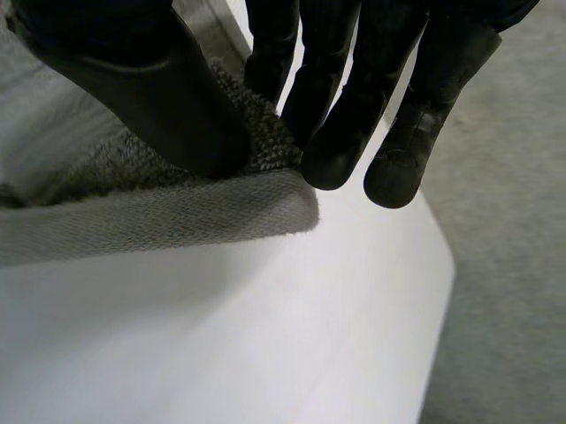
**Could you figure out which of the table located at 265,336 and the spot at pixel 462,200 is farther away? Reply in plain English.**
Between the table located at 265,336 and the spot at pixel 462,200, the one lying at greater depth is the spot at pixel 462,200.

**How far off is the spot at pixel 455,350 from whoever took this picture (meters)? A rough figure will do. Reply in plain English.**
The z-distance from the camera to the spot at pixel 455,350 is 0.72 meters.

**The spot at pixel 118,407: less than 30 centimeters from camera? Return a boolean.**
true

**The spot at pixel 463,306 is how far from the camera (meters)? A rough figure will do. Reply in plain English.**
The range from the camera to the spot at pixel 463,306 is 0.68 meters.

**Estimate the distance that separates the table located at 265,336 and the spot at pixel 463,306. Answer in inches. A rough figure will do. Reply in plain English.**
distance from the table located at 265,336 to the spot at pixel 463,306 is roughly 23 inches

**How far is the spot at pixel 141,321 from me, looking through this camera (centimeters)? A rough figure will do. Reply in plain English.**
The estimated depth of the spot at pixel 141,321 from the camera is 19 centimeters.

